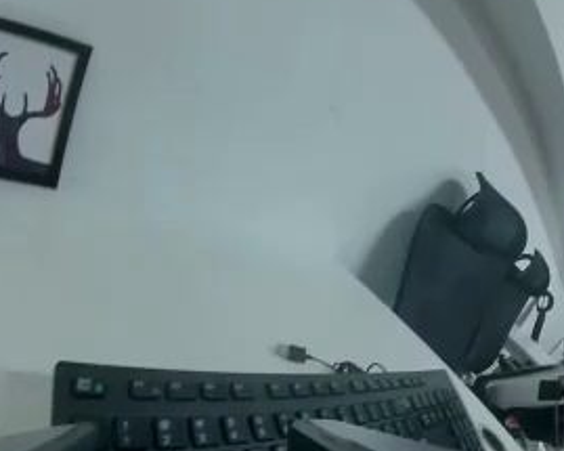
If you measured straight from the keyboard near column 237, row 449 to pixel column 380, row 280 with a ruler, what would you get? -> Approximately 87.4 cm
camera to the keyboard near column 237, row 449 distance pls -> Approximately 13.5 cm
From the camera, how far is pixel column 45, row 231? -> Approximately 26.4 cm
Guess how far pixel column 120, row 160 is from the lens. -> Approximately 43.4 cm
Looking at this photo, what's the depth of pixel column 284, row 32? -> Approximately 48.6 cm
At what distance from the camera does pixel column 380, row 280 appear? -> Approximately 95.0 cm
